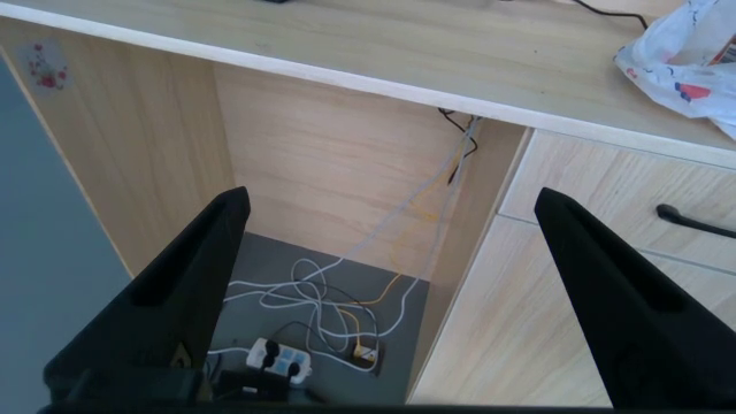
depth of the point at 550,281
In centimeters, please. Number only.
53.4
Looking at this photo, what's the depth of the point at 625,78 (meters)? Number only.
0.463
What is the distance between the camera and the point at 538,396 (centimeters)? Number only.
75.2
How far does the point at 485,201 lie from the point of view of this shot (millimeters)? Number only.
538
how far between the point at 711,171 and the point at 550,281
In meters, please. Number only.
0.224
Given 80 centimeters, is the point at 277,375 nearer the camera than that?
No
